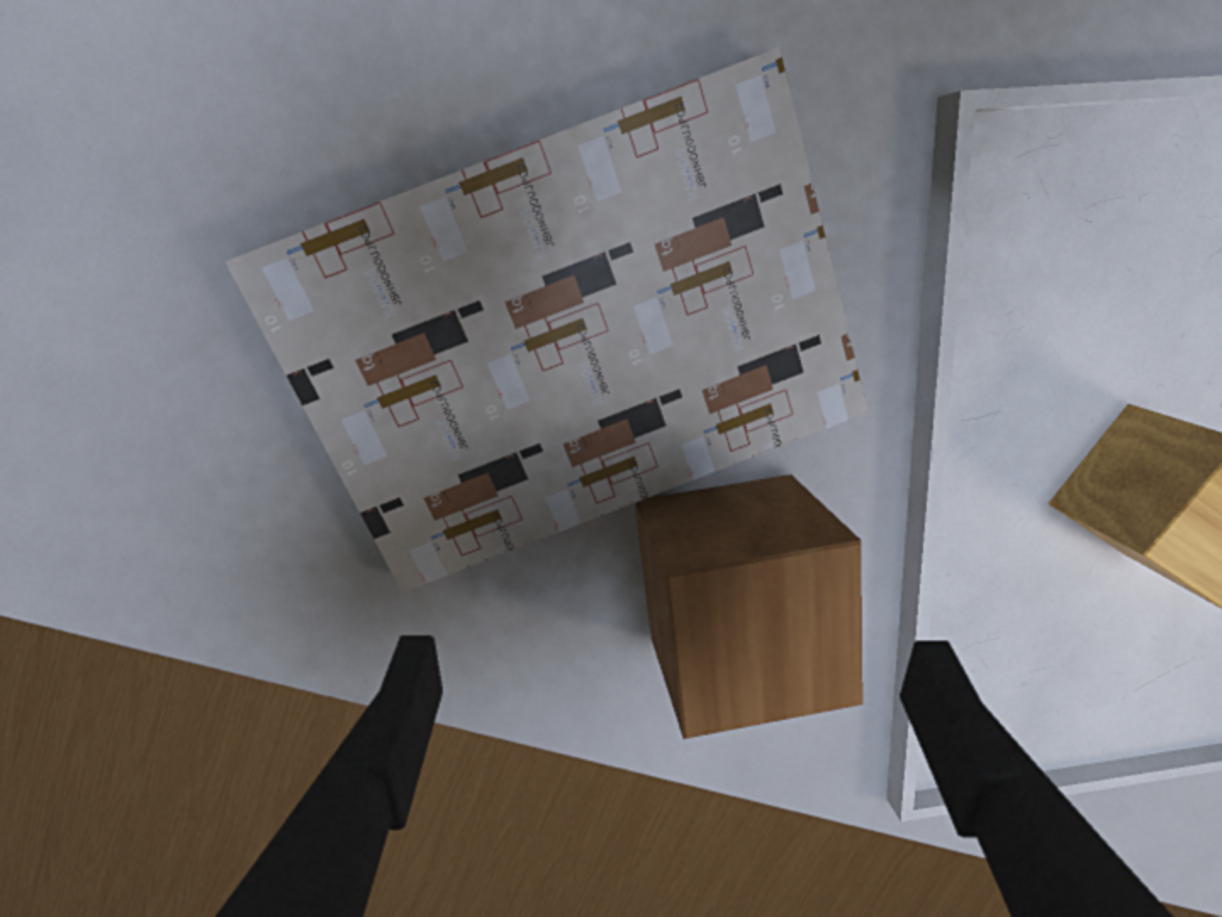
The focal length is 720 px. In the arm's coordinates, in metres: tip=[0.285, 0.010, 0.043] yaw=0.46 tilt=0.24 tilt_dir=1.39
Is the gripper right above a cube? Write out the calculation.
Cube: pixel (752, 603)
Where the gripper would land: (604, 474)
Error right in the image ≈ 0.039 m
Error up in the image ≈ -0.026 m
Image right, in the arm's axes = (cos(yaw), sin(yaw)) = (cos(0.46), sin(0.46)) = (0.896, 0.444)
Image up, in the arm's axes = (-sin(yaw), cos(yaw)) = (-0.444, 0.896)
Move = error right × image right + error up × image up = 0.039 × (0.896, 0.444) + (-0.026) × (-0.444, 0.896) = (0.046, -0.006) m
Goal = tip + move = (0.285, 0.010) + (0.046, -0.006) = (0.331, 0.004) m
Length of the move = √(0.046² + (-0.006)²) = 0.046 m
Lined up (within 0.02 m)? 0.046 ≥ 0.02, so no
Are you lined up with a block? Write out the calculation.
Block: pixel (1154, 496)
Where the gripper would land: (604, 474)
Error right in the image ≈ 0.187 m
Error up in the image ≈ -0.008 m
Image right, in the arm's axes = (cos(yaw), sin(yaw)) = (cos(0.46), sin(0.46)) = (0.896, 0.444)
Image up, in the arm's axes = (-sin(yaw), cos(yaw)) = (-0.444, 0.896)
Move = error right × image right + error up × image up = 0.187 × (0.896, 0.444) + (-0.008) × (-0.444, 0.896) = (0.171, 0.076) m
Goal = tip + move = (0.285, 0.010) + (0.171, 0.076) = (0.456, 0.086) m
Length of the move = √(0.171² + 0.076²) = 0.187 m
Lined up (within 0.02 m)? 0.187 ≥ 0.02, so no
